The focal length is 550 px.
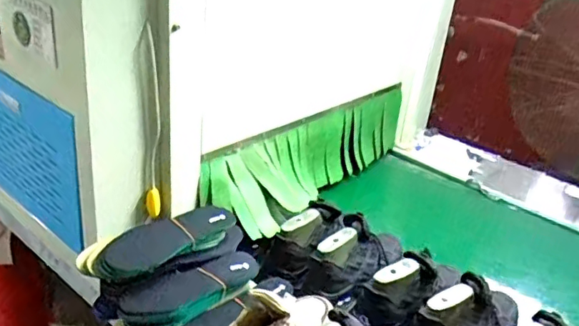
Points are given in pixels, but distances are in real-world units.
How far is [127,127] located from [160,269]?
259 mm

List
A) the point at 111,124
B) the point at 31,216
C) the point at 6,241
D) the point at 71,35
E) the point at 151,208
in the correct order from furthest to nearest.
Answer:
1. the point at 6,241
2. the point at 31,216
3. the point at 151,208
4. the point at 111,124
5. the point at 71,35

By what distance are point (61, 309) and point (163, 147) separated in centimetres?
96.9

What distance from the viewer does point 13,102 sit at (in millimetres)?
1068

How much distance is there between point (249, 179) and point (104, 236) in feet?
1.109

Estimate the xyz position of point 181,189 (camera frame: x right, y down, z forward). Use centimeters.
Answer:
(-22.0, 5.3, 112.6)

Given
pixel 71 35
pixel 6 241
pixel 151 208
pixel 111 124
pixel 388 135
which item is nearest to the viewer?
pixel 71 35

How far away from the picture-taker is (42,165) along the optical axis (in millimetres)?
1070

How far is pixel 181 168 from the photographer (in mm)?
1120

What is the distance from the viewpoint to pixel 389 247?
1183 mm

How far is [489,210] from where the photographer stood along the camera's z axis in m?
1.616

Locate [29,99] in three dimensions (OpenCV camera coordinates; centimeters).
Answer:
(-48.0, -11.7, 102.4)

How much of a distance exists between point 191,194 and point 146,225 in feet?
0.405

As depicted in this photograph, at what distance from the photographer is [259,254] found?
1136 millimetres

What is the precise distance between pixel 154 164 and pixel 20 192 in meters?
0.359

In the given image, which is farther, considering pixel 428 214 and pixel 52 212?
pixel 428 214

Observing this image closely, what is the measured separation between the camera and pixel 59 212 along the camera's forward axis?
1.079 m

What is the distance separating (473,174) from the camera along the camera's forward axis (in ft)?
5.372

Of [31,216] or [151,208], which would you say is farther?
[31,216]

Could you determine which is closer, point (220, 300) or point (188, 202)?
point (220, 300)

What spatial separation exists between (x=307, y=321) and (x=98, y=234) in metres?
0.412

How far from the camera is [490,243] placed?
1.667 metres

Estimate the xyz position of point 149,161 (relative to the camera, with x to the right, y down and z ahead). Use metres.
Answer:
(-0.259, -0.003, 1.021)
